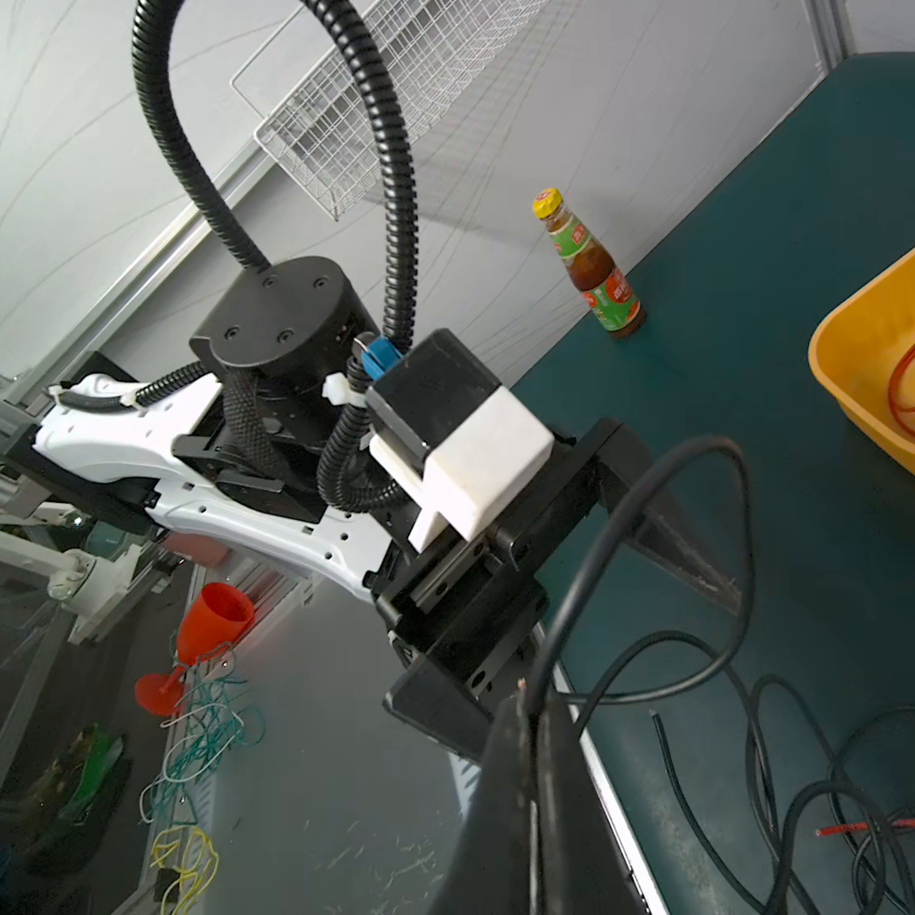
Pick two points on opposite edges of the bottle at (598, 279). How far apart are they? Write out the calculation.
Real size ≈ 19.0 cm
Edges: (541, 193), (633, 331)
Size in pixels = √((633 - 541)² + (331 - 193)²) = 166 px
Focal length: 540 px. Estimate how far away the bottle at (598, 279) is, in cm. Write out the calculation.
Distance from the camera = focal length · real size / size in pixels = 540 · 19.0 / 166 = 61.8 cm
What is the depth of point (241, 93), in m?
0.54
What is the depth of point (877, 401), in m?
0.43
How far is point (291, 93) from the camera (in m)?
0.54
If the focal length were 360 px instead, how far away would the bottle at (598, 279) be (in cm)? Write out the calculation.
Distance from the camera = focal length · real size / size in pixels = 360 · 19.0 / 166 = 41.2 cm
